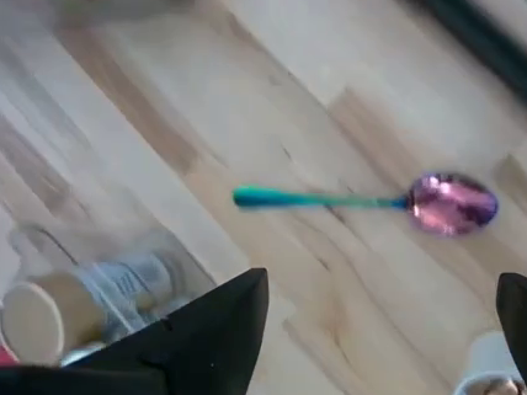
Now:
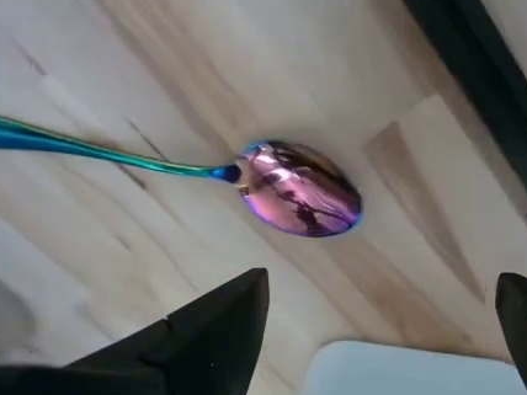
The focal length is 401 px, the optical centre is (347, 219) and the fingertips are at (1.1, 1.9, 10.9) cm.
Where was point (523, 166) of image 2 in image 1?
out of view
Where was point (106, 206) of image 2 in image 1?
[316, 238]
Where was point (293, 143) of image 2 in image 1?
[444, 175]
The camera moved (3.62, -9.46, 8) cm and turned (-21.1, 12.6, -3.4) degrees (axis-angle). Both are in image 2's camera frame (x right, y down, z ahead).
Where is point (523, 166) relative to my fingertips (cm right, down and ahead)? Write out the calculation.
Same point in image 1: out of view, so can't triangulate
Estimated depth ≈ 16.9 cm
Right of the camera = (x - centre x) · depth / focal length = (523 - 347) · 16.9 / 401 = 7.4 cm
Down from the camera = (y - centre y) · depth / focal length = (166 - 219) · 16.9 / 401 = -2.2 cm
From the fingertips = (right, down, depth) - fingertips = (7.4, -2.2, 16.9) - (1.1, 1.9, 10.9) = (6.3, -4.1, 6.0) cm
Would the fingertips close on that exact spot? no
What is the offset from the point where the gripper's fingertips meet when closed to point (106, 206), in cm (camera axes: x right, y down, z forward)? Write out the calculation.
Same point in image 1: (316, 238)
Lens distortion: small
With the camera's turn undone = (316, 238) rotated by (21.1, -12.6, 3.4) degrees = (222, 78)
Parallax in y = 78 - 206 = -128 px
Pixels from centre = 78 - 219 = -141 px
Depth = (focal length · move down - pixels from centre · move ahead) / parallax = (401 · (-9.46) - (-141) · 8) / (-128) = (-3793.46 - (-1128)) / (-128) = -2665.46 / (-128) = 20.8 cm
Right of the camera = (x - centre x) · depth / focal length = (106 - 347) · 20.8 / 401 = -12.5 cm
Down from the camera = (y - centre y) · depth / focal length = (206 - 219) · 20.8 / 401 = -0.7 cm
From the fingertips = (right, down, depth) - fingertips = (-12.5, -0.7, 20.8) - (1.1, 1.9, 10.9) = (-13.6, -2.6, 9.9) cm
Would the fingertips close on that exact spot? no
